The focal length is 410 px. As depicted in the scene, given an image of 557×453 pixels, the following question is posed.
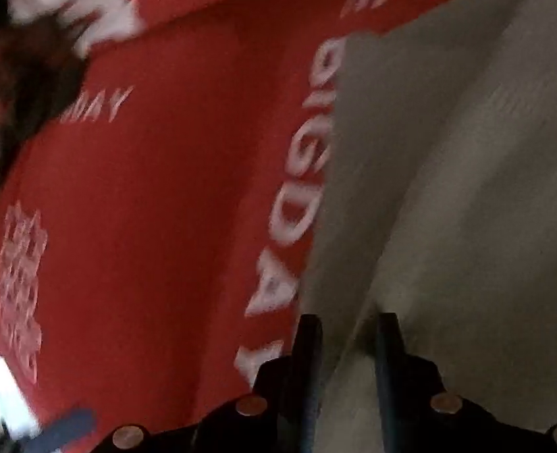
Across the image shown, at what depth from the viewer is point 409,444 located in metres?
0.072

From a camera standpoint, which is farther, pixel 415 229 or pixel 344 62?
pixel 344 62

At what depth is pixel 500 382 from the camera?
0.115 metres

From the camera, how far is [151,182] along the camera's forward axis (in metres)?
0.287

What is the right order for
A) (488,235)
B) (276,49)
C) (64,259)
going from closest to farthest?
(488,235) → (276,49) → (64,259)

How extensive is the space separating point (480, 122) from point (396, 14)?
91 mm

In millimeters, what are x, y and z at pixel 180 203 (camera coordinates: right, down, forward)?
(-67, -15, 269)

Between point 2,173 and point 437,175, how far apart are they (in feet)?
1.780

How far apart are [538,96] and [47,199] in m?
0.437

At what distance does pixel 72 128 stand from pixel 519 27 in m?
0.399

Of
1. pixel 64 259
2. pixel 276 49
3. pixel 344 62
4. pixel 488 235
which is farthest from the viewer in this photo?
pixel 64 259

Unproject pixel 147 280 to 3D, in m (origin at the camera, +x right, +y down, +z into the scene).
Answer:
(-0.094, 0.038, 0.277)

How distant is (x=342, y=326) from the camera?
153mm

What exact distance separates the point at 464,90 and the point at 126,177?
0.252 m

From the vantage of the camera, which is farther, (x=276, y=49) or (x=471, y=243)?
(x=276, y=49)

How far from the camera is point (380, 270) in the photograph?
0.484 feet

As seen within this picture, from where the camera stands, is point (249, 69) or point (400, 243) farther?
point (249, 69)

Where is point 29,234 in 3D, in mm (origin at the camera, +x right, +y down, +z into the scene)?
(-295, 10, 408)

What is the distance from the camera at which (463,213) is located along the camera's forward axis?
0.441 feet

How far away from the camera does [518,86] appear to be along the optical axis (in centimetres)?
12.7

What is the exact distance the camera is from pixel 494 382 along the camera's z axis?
11.6cm

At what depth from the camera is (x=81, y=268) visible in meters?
0.327
